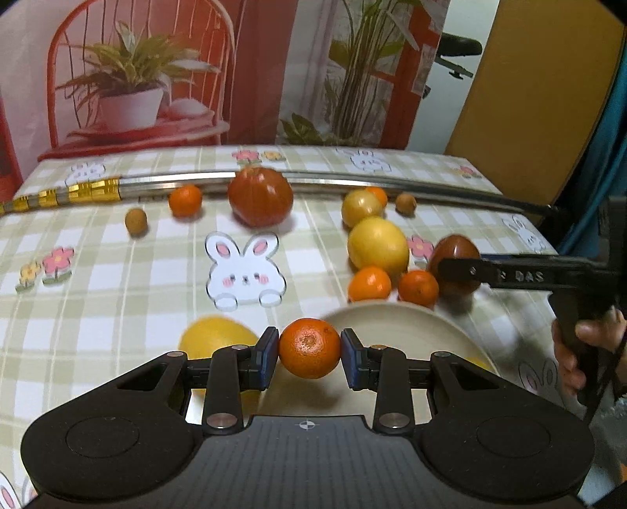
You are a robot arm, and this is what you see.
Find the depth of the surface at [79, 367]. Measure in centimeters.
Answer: It's 16.3 cm away.
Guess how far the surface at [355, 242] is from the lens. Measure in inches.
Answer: The depth is 10.2 in.
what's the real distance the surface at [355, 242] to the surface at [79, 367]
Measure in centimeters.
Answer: ~25.7 cm
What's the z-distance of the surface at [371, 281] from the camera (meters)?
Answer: It's roughly 0.236 m from the lens.
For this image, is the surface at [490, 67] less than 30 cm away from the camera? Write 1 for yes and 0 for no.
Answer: 0
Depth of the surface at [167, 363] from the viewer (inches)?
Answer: Roughly 3.3 in.
